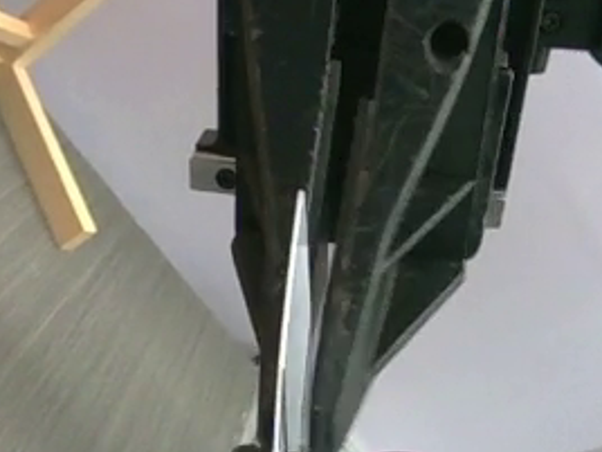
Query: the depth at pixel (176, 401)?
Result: Approximately 61.6 centimetres
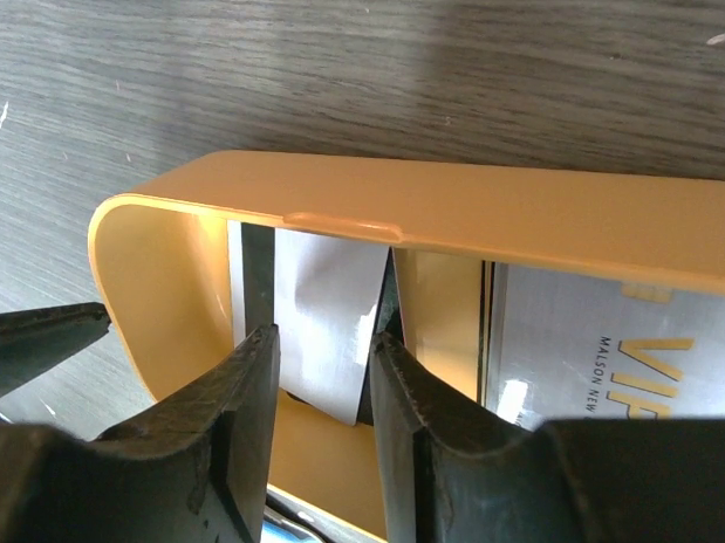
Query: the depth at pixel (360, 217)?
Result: Approximately 9.6 centimetres
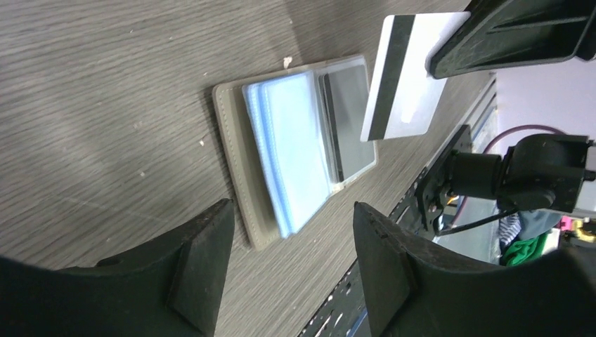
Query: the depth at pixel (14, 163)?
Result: Approximately 11.1 centimetres
